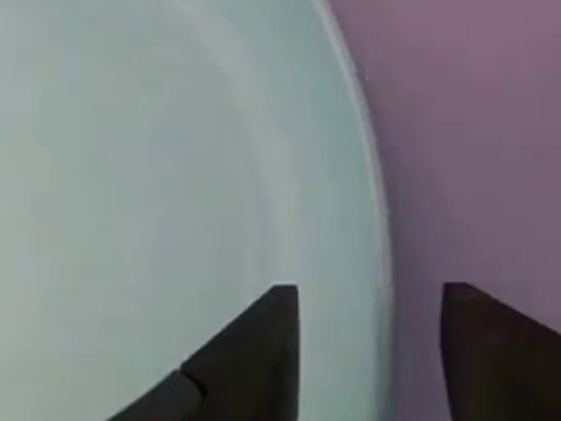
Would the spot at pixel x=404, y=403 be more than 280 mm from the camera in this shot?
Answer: No
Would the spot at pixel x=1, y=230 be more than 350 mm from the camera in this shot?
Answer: No
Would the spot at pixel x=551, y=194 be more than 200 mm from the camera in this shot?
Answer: No
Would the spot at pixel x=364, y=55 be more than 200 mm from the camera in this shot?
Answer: No
